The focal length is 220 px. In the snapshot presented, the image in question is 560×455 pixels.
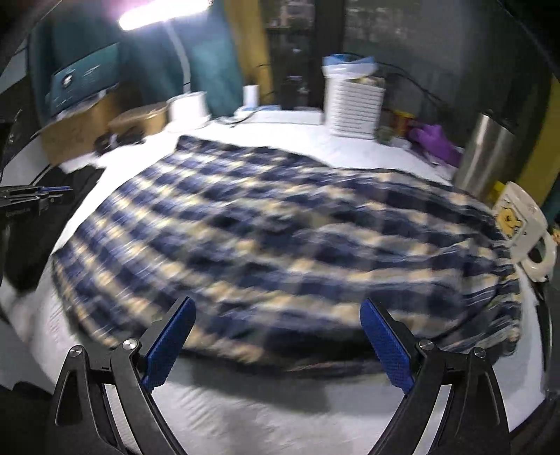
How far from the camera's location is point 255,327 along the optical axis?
0.122 metres

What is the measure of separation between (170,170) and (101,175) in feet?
0.608

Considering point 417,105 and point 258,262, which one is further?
point 417,105

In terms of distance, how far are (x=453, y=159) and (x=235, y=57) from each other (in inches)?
19.32

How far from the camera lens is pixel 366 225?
7.21 inches

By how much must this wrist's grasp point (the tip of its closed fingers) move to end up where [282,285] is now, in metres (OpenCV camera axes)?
(0.003, -0.004, 0.022)

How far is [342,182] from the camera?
217 millimetres

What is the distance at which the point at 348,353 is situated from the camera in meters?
0.108

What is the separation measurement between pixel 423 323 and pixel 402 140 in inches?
16.73

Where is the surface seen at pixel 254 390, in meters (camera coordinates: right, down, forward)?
(-0.016, 0.103, 0.121)

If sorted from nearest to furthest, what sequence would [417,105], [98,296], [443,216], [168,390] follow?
[168,390], [98,296], [443,216], [417,105]

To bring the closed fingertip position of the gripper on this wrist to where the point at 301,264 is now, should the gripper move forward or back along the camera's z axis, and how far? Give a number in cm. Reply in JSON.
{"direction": "forward", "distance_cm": 3.9}

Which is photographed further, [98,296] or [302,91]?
[302,91]

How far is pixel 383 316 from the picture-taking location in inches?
3.42

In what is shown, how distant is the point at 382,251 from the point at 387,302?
56mm

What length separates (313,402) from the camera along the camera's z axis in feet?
0.372

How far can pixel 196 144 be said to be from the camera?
0.320 m

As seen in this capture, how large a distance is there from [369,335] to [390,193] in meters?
0.154

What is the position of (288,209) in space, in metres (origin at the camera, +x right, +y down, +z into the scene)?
(0.010, -0.029, 0.203)

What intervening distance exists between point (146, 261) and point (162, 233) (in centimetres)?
3.6

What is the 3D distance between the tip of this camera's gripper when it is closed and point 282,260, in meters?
0.048

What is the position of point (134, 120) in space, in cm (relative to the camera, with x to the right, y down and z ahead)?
(-33.3, -27.8, 36.1)

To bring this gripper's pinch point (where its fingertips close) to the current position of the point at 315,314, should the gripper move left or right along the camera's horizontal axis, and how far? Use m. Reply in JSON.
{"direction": "right", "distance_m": 0.022}

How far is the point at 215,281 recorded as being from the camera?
0.156 m

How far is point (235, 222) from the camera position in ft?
0.656

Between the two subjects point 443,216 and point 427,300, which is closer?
point 427,300

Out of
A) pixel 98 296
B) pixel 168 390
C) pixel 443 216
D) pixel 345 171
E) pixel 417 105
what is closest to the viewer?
pixel 168 390
